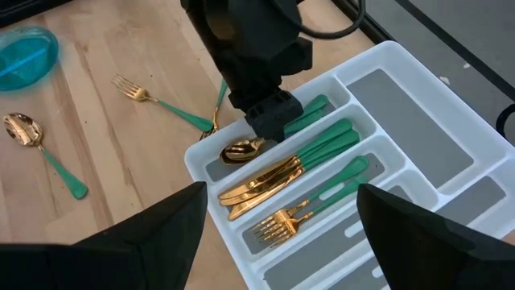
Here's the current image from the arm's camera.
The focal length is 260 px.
Question: what is distance of the fork located at (282,225) to the camera
[centimeters] Number only.
Answer: 35.6

Question: Wrist camera view: which way, up or down, to aim the gripper at the fork located at (282,225)?
Answer: down

Question: left or right of the jaws: the gold spoon located at (241,151)
Answer: left

Question: Along the gripper's pointing direction, how far is the fingertip plane from the gold spoon located at (241,151) (centimeters)? Number only.
Answer: 25.6

